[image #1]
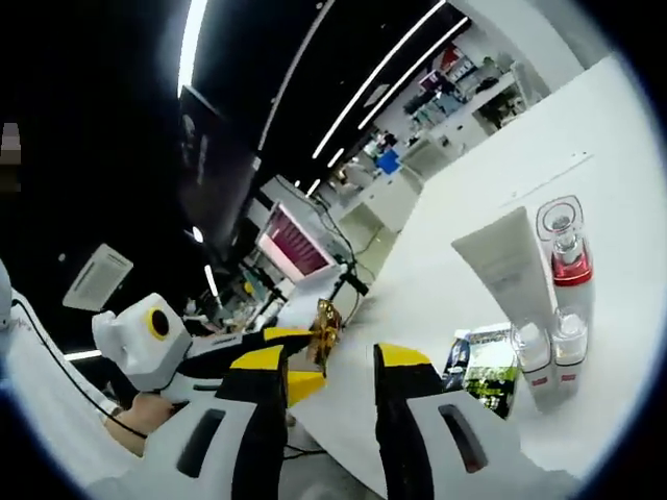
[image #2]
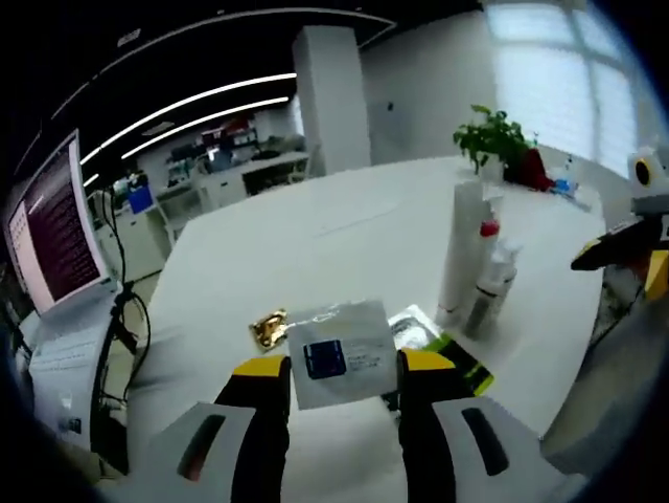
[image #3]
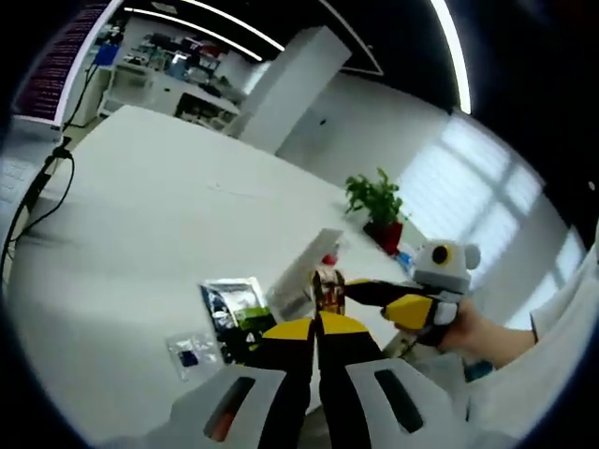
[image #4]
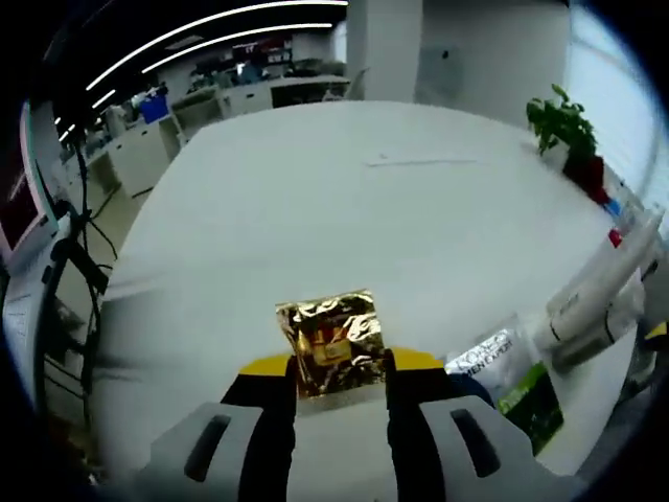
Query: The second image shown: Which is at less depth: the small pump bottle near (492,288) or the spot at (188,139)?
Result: the small pump bottle near (492,288)
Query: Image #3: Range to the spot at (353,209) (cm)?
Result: 112.6cm
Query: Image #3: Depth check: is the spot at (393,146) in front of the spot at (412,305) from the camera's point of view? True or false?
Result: false
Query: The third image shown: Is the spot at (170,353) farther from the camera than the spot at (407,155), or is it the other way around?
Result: the spot at (407,155)
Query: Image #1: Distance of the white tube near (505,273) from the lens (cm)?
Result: 12.0cm
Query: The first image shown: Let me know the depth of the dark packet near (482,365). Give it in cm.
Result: 20.1cm
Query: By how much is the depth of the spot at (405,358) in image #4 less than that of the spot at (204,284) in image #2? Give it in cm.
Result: 33.7cm
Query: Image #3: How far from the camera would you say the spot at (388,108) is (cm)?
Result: 252.8cm
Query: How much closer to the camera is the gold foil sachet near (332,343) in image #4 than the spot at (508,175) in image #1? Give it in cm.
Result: 30.8cm
